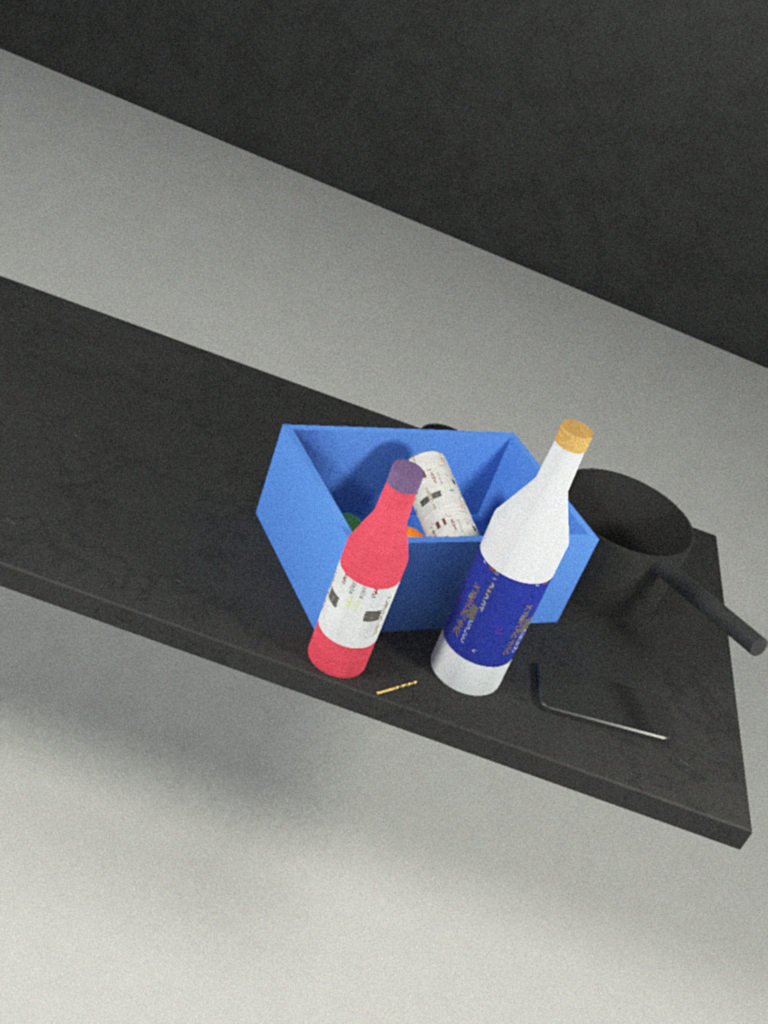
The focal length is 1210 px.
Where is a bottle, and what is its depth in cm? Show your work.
Position in the image: (510, 572)
Endpoints: (482, 540), (554, 572)
Size in pixels = √((554 - 482)² + (572 - 540)²) = 79 px
True size ≈ 7.4 cm
Distance from the camera = focal length × true size / size in pixels = 1210 × 7.4 / 79 = 113.3 cm
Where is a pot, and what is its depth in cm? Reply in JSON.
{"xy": [635, 574], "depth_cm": 136.7}
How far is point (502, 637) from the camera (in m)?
1.176
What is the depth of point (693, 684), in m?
1.348
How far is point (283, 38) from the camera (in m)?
4.350
